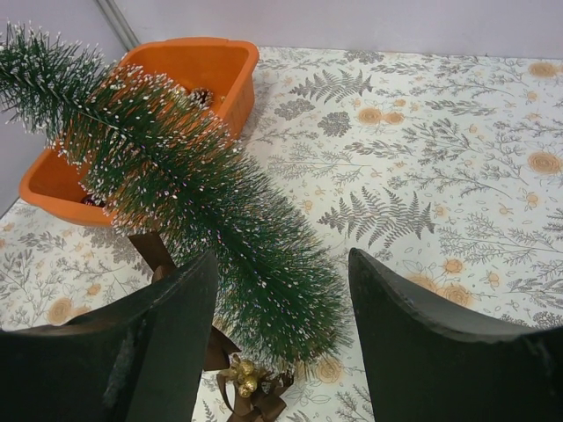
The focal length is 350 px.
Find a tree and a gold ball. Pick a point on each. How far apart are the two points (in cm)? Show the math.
Tree: at (164, 164), depth ≈ 19.1 cm
Gold ball: at (247, 367), depth ≈ 31.6 cm
Offset in the image plane ≈ 17.1 cm
Depth offset = 31.6 − 19.1 = 12.5 cm
Total distance = √(offset in the image plane² + depth offset²) = √(17.1² + 12.5²) = 21.2 cm
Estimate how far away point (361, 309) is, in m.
0.125
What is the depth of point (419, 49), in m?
0.645
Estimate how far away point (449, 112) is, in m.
0.556
